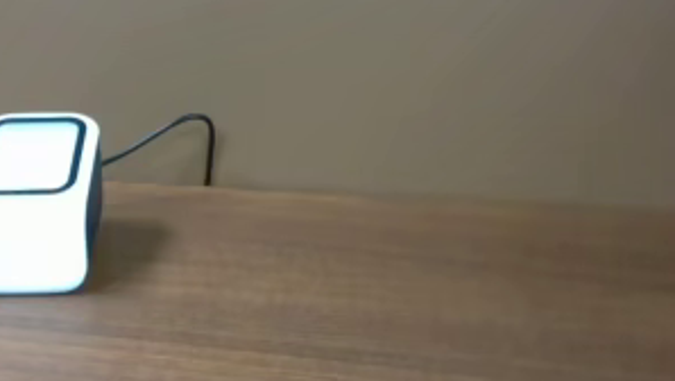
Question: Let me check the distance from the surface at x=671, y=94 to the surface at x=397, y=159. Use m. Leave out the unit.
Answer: 0.215

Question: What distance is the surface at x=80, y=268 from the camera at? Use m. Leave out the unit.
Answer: 0.463

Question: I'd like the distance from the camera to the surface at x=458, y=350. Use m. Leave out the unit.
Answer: 0.438

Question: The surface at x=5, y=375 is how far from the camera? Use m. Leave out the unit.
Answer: 0.390

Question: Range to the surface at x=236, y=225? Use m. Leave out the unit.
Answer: 0.569

